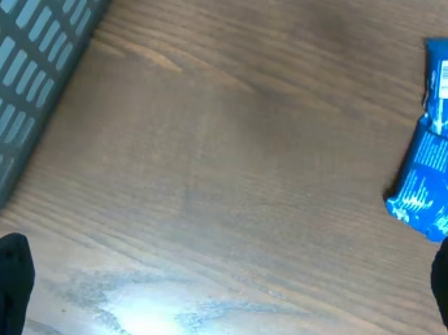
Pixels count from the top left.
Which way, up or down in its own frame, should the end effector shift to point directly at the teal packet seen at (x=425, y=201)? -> down
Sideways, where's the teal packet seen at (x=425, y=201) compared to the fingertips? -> 17.1 centimeters to the right
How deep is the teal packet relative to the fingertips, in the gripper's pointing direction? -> about 22.5 centimeters
